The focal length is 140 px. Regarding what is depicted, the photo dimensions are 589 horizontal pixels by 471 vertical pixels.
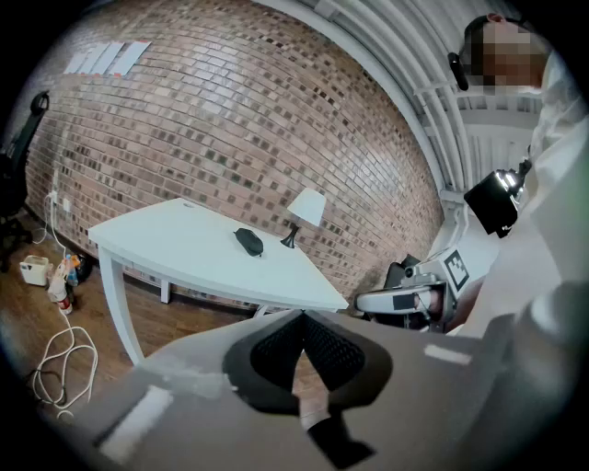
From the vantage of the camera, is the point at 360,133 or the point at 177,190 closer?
the point at 177,190

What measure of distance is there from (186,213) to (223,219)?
0.653ft

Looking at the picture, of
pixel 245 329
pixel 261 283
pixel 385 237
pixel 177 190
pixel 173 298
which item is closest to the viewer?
pixel 245 329

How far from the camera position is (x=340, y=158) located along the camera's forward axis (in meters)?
0.882

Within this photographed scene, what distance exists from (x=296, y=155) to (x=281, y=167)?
130 mm

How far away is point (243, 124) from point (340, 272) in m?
1.399

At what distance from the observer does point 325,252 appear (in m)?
1.153

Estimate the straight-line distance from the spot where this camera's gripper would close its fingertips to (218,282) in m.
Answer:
0.263

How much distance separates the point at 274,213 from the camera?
0.883 meters

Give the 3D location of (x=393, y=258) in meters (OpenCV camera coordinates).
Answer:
(1.270, 0.257, 1.625)

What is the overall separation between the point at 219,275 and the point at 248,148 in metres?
0.715

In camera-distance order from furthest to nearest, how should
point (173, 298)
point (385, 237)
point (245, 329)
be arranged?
point (385, 237) > point (173, 298) > point (245, 329)

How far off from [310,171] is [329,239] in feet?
1.805

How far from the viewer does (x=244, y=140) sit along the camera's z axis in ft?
2.140

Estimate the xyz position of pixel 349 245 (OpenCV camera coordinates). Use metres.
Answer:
(0.470, 0.051, 1.220)

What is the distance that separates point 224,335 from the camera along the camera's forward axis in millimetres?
65

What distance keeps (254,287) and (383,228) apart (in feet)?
4.648

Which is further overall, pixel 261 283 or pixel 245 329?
pixel 261 283

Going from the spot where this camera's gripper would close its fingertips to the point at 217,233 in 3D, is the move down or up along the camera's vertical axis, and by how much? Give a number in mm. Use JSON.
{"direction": "up", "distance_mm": 79}

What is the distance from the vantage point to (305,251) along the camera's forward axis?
1.077m

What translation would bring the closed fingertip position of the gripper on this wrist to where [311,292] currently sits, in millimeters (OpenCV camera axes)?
(40, 132, 352)

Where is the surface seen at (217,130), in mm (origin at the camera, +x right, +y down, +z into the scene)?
(-435, -598, 579)

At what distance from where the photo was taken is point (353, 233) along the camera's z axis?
46.68 inches

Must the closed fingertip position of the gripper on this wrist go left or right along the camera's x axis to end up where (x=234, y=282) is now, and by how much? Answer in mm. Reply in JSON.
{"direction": "left", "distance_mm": 162}

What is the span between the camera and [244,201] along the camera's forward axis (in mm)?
788

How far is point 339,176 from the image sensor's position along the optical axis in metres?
0.932
